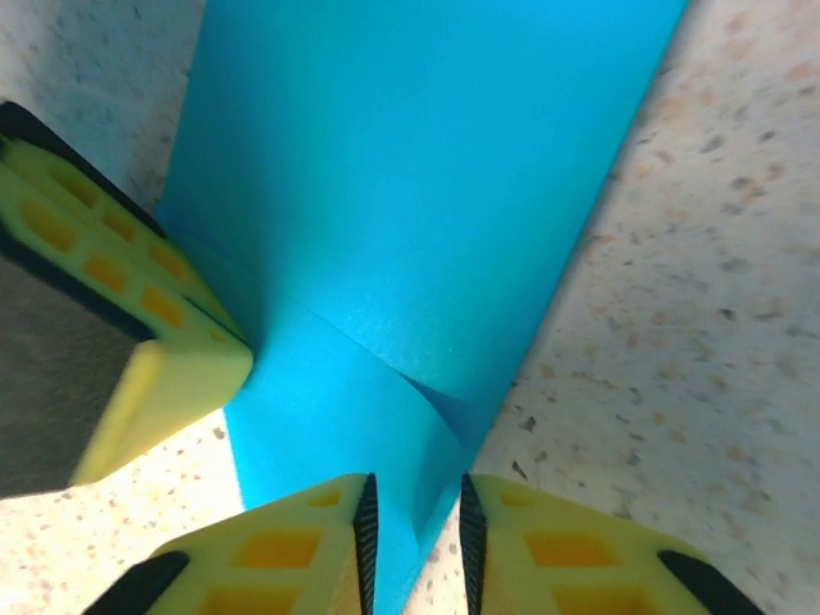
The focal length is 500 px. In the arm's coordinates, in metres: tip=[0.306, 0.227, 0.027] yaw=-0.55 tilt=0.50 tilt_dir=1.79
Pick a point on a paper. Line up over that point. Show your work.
Paper: at (423, 165)
Spot straight below the gripper: (444, 467)
Gap right in the image ≈ -0.004 m
Gap up in the image ≈ 0.063 m
Image right, in the arm's axes = (cos(yaw), sin(yaw)) = (cos(-0.55), sin(-0.55)) = (0.853, -0.523)
Image up, in the arm's axes = (-sin(yaw), cos(yaw)) = (0.523, 0.853)
Move = gap right × image right + gap up × image up = -0.004 × (0.853, -0.523) + 0.063 × (0.523, 0.853) = (0.030, 0.056) m
Target = tip + move = (0.306, 0.227) + (0.030, 0.056) = (0.336, 0.283) m
Distance to move = √(0.030² + 0.056²) = 0.064 m
Already lined up (within 0.02 m)? 0.064 ≥ 0.02, so no
